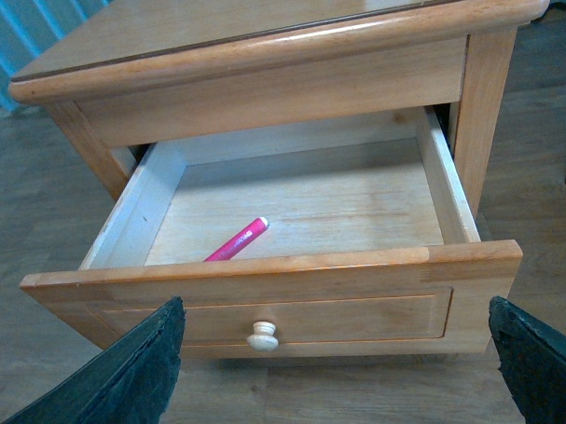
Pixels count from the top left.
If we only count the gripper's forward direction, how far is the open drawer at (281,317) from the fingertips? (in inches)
5.7 in from the fingertips.
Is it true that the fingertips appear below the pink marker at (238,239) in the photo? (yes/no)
Yes.
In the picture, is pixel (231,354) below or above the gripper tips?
Pixel (231,354) appears below the gripper tips in the picture.
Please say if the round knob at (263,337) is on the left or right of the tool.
Going by the photo, left.
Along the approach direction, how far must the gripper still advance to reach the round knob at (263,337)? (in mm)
Close to 130 mm.
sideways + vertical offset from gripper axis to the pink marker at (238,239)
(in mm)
It's 77 mm left and 153 mm down in the gripper's frame.
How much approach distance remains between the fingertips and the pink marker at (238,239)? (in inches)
Roughly 10.8 in.
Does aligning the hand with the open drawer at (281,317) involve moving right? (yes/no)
no
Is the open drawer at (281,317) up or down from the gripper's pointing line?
Shift down.
